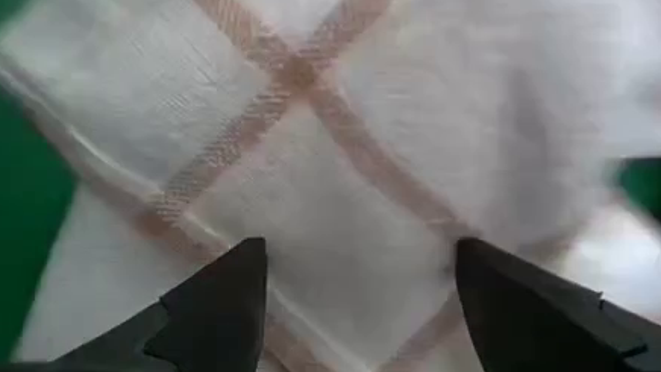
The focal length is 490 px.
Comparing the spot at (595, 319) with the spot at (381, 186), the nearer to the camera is the spot at (595, 319).
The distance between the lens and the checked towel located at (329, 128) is 12 cm.
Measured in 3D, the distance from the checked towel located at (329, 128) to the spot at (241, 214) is 3 cm.
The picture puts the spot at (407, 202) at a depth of 12 cm.
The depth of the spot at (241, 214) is 12 cm.
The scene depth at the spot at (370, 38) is 11 cm.
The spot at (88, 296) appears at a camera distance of 12 cm.
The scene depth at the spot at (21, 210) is 12 cm.
